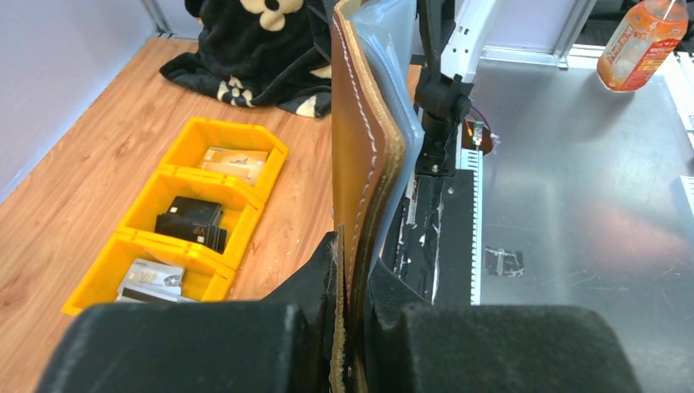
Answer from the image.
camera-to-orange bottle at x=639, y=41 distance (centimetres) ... 63.7
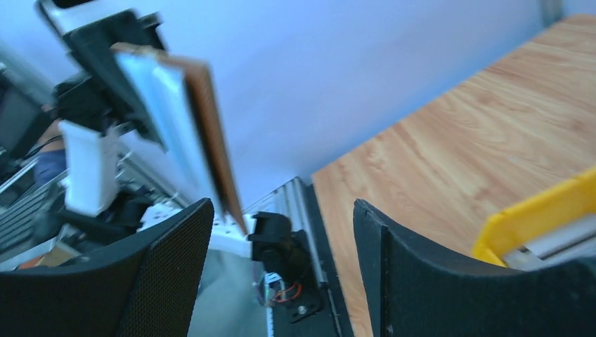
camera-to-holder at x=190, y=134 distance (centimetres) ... 17.4
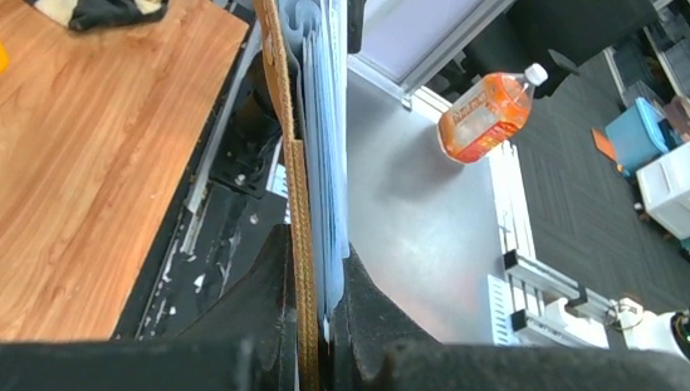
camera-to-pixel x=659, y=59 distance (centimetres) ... 463.3
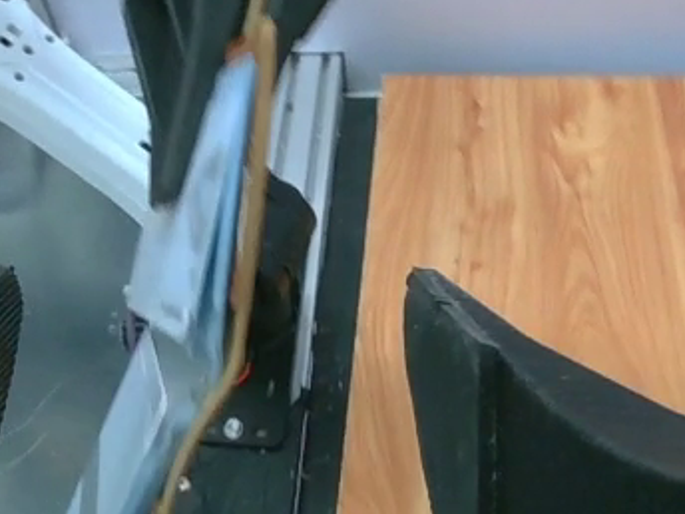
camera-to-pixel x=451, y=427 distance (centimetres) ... 11.8
